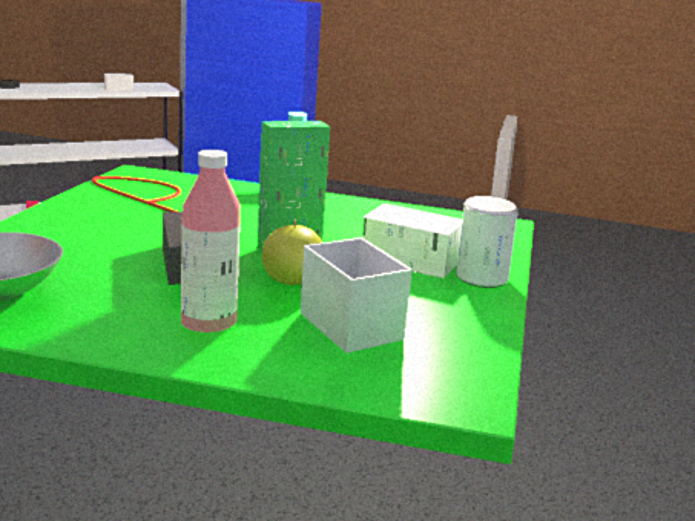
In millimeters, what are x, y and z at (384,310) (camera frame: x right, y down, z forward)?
(42, 55, 904)

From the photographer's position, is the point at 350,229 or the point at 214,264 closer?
the point at 214,264

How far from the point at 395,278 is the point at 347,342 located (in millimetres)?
87

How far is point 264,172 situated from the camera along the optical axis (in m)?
1.113

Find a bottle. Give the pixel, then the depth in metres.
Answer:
(210, 249), 0.889 metres

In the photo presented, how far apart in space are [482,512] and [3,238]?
1.379 m

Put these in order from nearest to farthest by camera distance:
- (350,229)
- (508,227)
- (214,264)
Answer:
1. (214,264)
2. (508,227)
3. (350,229)

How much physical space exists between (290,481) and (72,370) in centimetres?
130.8

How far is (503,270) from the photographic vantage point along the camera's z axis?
1.084m

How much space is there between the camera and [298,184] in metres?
1.121

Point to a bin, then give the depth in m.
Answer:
(355, 301), 0.878 m

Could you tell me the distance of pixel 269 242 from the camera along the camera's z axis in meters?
1.034

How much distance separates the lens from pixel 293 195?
1.125 metres

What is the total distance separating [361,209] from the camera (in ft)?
4.523

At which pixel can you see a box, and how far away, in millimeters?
(415, 238), 1111 millimeters

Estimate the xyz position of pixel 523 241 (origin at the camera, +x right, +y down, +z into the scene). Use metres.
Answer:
(0.284, -0.030, 1.278)

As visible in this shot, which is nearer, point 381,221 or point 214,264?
point 214,264

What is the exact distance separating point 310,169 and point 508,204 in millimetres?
279

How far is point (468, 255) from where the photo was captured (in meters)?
1.081

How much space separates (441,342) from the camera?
3.062 ft
